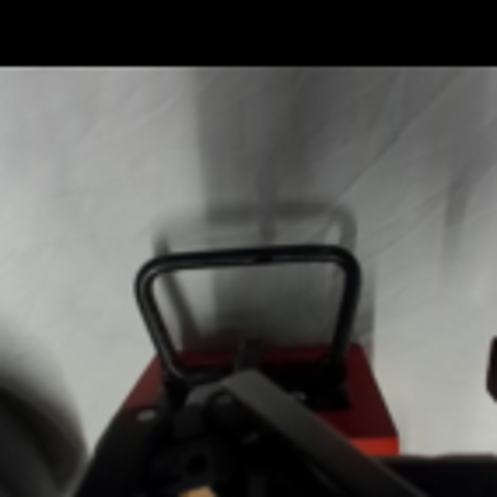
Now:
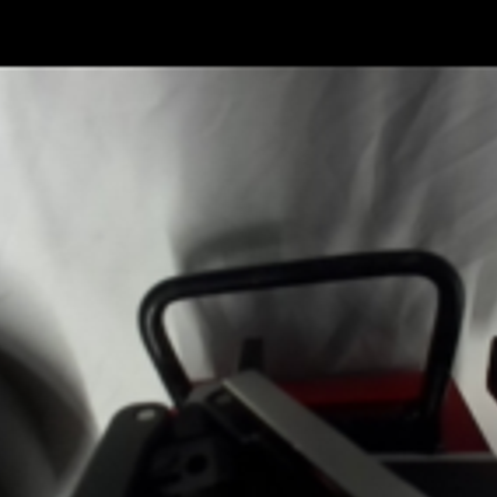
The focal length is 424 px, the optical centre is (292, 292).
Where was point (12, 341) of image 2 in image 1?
[28, 390]
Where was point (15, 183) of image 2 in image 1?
[38, 282]
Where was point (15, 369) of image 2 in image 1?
[29, 410]
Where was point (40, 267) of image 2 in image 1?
[53, 338]
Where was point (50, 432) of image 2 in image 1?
[54, 456]
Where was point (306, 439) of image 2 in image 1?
on the gripper
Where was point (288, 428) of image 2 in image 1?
on the gripper
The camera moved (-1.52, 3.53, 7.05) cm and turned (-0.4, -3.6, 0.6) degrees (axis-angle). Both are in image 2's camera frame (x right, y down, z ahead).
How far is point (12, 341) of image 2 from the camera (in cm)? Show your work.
In image 1: (28, 390)
Lens distortion: small
Without the rotation = (28, 390) rotated by (0.4, 3.6, -0.6) degrees = (65, 386)
Parallax in x = 65 - 12 = 53 px
Pixels from centre = 65 - 292 = -227 px
Depth = (focal length * move right - pixels from centre * move ahead) / parallax = (424 * (-1.52) - (-227) * 7.05) / 53 = (-644.48 - (-1600.35)) / 53 = 955.87 / 53 = 18.0 cm
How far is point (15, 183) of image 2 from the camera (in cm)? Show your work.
In image 1: (38, 282)
Lens distortion: small
Without the rotation = (38, 282) rotated by (0.4, 3.6, -0.6) degrees = (73, 282)
Parallax in y = 282 - 183 = 99 px
Pixels from centre = 282 - 292 = -10 px
Depth = (focal length * move down - pixels from centre * move ahead) / parallax = (424 * 3.53 - (-10) * 7.05) / 99 = (1496.72 - (-70.5)) / 99 = 1567.22 / 99 = 15.8 cm
